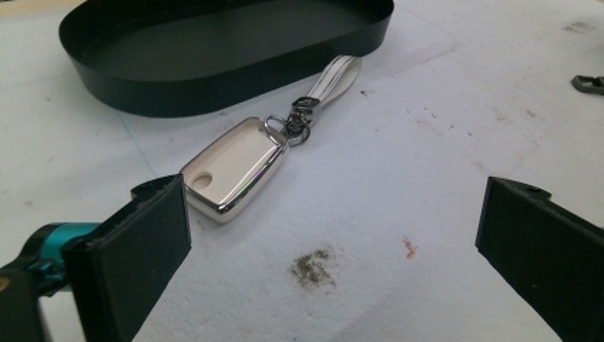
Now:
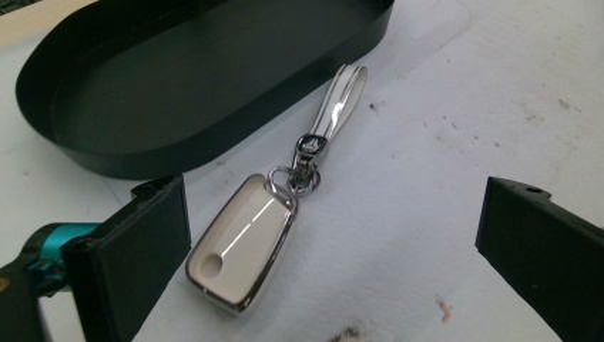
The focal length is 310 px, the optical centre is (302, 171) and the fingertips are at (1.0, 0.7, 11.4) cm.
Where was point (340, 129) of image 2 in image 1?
[332, 101]
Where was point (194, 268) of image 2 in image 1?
[186, 178]
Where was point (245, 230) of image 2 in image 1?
[236, 158]
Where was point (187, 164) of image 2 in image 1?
[192, 109]
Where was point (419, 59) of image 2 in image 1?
[408, 65]
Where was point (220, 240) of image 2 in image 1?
[212, 162]
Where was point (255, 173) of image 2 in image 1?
[253, 116]
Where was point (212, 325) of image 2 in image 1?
[194, 232]
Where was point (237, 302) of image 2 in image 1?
[220, 203]
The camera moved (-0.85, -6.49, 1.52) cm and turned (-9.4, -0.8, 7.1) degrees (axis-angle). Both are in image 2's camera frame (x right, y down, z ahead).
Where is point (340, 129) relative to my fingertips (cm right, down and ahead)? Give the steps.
Same point in image 1: (332, 101)
Lens distortion: small
Corrected for the turn = (332, 101) rotated by (9.4, 0.8, -7.1) degrees = (325, 41)
Parallax in y = 41 − 129 = -88 px
Pixels from centre = 41 − 171 = -130 px
Depth = (focal length × move down − pixels from centre × move ahead) ÷ parallax = (310 × (-6.49) − (-130) × 1.52) ÷ (-88) = (-2011.9 − (-197.6)) ÷ (-88) = -1814.3 ÷ (-88) = 20.6 cm
Right of the camera = (x − centre x) × depth ÷ focal length = (340 − 302) × 20.6 ÷ 310 = 2.5 cm
Down from the camera = (y − centre y) × depth ÷ focal length = (129 − 171) × 20.6 ÷ 310 = -2.8 cm
Offset = (right, down, depth) − fingertips = (2.5, -2.8, 20.6) − (1.0, 0.7, 11.4) = (1.5, -3.5, 9.2) cm
Would the fingertips close on that exact spot? no
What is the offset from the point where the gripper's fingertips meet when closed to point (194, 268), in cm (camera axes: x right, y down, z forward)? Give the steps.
Same point in image 1: (186, 178)
Lens distortion: small
Corrected for the turn = (186, 178) rotated by (9.4, 0.8, -7.1) degrees = (189, 141)
Parallax in y = 141 − 268 = -127 px
Pixels from centre = 141 − 171 = -30 px
Depth = (focal length × move down − pixels from centre × move ahead) ÷ parallax = (310 × (-6.49) − (-30) × 1.52) ÷ (-127) = (-2011.9 − (-45.6)) ÷ (-127) = -1966.3 ÷ (-127) = 15.5 cm
Right of the camera = (x − centre x) × depth ÷ focal length = (194 − 302) × 15.5 ÷ 310 = -5.4 cm
Down from the camera = (y − centre y) × depth ÷ focal length = (268 − 171) × 15.5 ÷ 310 = 4.8 cm
Offset = (right, down, depth) − fingertips = (-5.4, 4.8, 15.5) − (1.0, 0.7, 11.4) = (-6.4, 4.1, 4.1) cm
Would the fingertips close on that exact spot? no
